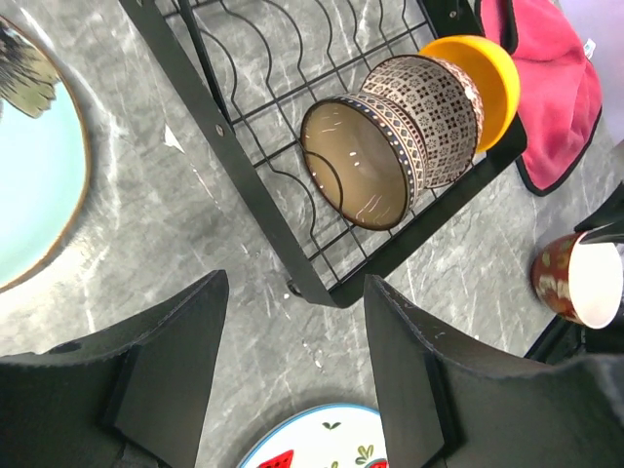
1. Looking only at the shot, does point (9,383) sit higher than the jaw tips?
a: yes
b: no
b
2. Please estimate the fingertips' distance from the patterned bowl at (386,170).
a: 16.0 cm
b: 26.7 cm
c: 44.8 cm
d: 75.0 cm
a
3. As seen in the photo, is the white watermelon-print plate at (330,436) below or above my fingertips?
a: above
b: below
b
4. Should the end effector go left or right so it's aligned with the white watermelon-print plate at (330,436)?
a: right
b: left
a
